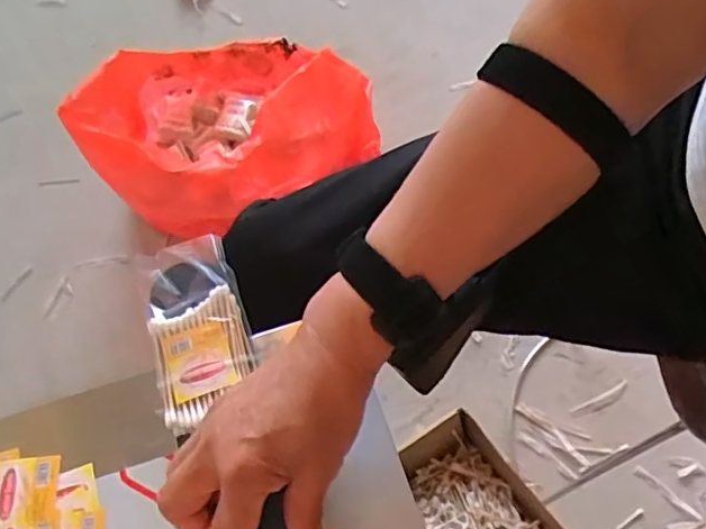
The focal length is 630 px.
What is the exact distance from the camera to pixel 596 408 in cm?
82.7

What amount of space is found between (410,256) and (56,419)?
24.7 centimetres

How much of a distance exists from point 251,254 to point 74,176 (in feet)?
2.43

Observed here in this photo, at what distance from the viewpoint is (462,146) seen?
0.997 ft

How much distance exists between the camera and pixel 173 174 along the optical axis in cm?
84.6

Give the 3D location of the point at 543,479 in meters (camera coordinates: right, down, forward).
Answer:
(0.234, 0.265, 0.787)

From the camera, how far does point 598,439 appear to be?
809 mm

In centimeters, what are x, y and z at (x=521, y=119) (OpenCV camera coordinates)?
(7.7, -6.7, 29.1)

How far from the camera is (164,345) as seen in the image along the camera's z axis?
1.299ft

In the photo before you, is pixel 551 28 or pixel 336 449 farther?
pixel 336 449

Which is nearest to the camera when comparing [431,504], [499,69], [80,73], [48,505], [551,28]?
[551,28]

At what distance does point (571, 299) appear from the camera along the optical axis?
410 millimetres

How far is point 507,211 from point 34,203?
100.3 centimetres

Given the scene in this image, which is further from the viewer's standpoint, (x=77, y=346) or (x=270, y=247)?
(x=77, y=346)

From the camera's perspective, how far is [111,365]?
3.216 ft

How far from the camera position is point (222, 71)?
3.575ft

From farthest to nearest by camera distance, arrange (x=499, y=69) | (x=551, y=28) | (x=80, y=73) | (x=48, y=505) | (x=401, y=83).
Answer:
1. (x=80, y=73)
2. (x=401, y=83)
3. (x=48, y=505)
4. (x=499, y=69)
5. (x=551, y=28)

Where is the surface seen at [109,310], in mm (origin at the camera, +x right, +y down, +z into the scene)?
(-378, 71, 965)

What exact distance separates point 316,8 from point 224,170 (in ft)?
1.40

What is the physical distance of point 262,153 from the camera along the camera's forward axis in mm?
907

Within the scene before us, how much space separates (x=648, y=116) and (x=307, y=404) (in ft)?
0.71

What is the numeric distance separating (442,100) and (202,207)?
0.45 m

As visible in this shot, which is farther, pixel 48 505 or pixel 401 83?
pixel 401 83
